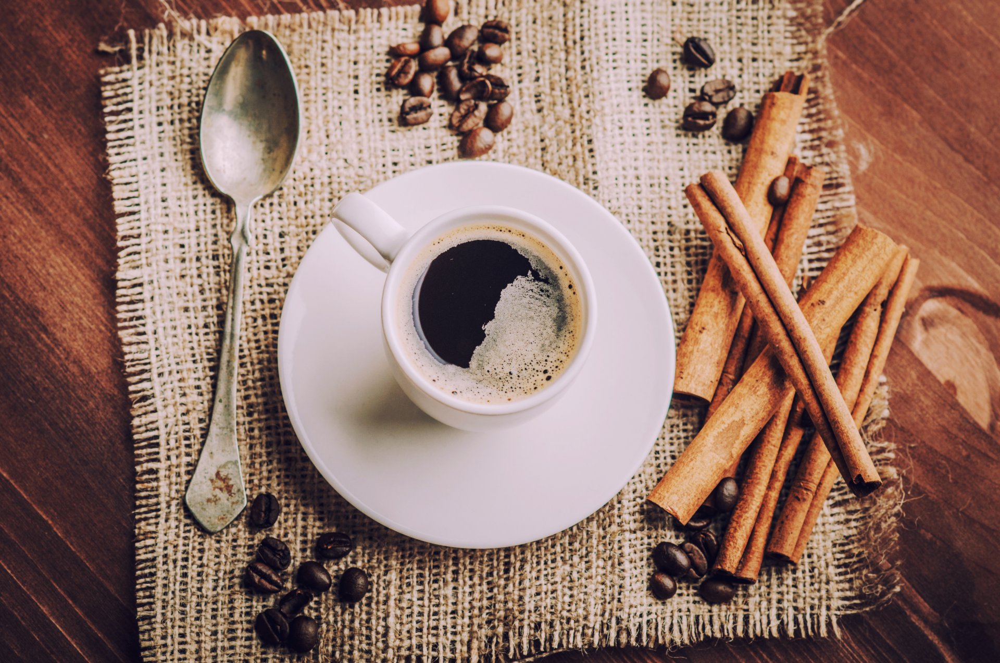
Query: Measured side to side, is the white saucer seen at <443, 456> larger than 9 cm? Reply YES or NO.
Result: YES
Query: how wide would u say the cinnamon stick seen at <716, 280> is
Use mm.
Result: 17 mm
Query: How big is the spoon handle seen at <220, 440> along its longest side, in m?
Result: 0.10 m
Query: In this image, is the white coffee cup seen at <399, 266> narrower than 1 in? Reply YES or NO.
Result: NO
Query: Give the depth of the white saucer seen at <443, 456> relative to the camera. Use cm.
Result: 25 cm
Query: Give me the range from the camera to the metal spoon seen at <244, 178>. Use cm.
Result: 29 cm
